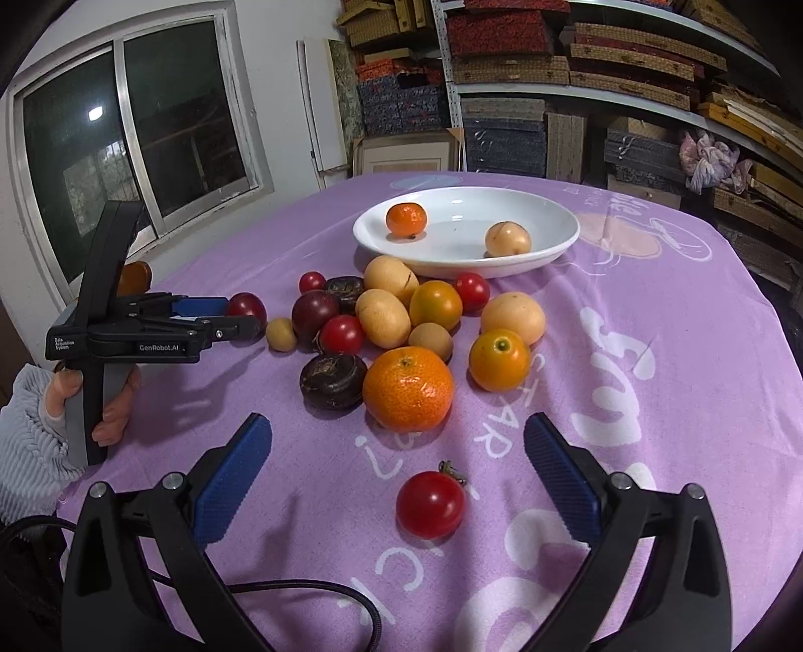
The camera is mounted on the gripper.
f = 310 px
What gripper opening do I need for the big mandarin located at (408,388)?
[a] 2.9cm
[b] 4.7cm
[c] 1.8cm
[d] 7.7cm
[b]
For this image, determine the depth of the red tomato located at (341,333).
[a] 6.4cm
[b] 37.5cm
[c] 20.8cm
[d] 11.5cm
[c]
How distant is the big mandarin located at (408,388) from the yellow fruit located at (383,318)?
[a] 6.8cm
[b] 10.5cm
[a]
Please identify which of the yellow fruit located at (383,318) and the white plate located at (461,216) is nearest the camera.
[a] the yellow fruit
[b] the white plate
[a]
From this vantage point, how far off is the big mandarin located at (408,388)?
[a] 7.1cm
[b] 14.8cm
[b]
